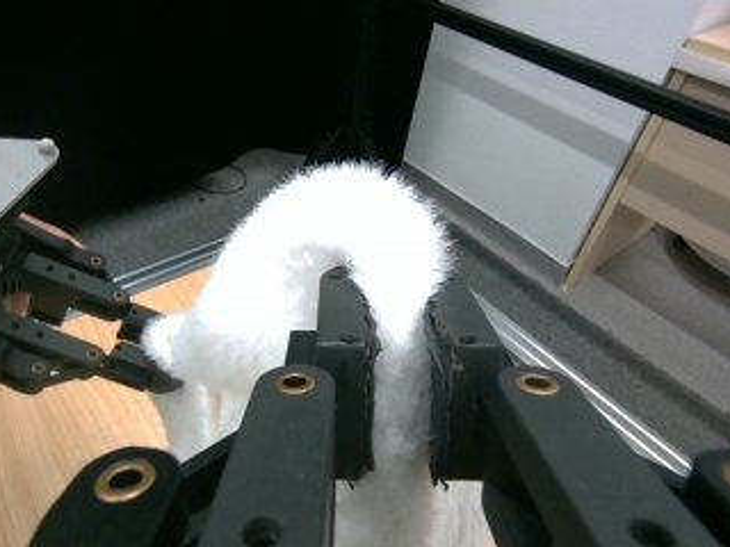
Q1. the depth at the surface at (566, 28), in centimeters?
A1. 122.3

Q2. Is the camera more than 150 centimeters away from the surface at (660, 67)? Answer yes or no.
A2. No.

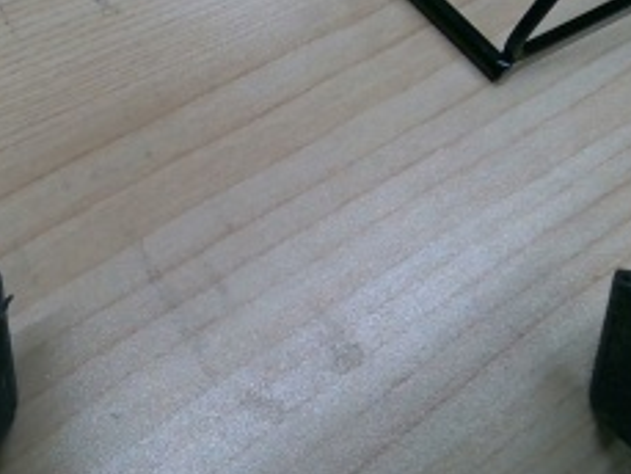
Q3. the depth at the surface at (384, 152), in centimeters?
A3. 12.2

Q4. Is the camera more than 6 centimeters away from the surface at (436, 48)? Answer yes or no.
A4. Yes.

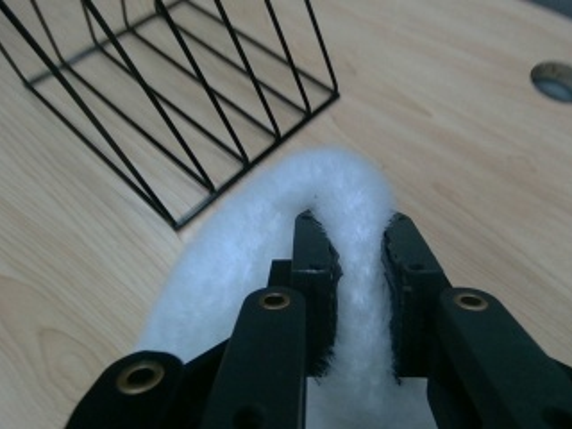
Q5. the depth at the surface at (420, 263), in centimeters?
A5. 7.8

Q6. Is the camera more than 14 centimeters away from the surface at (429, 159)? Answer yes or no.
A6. Yes.

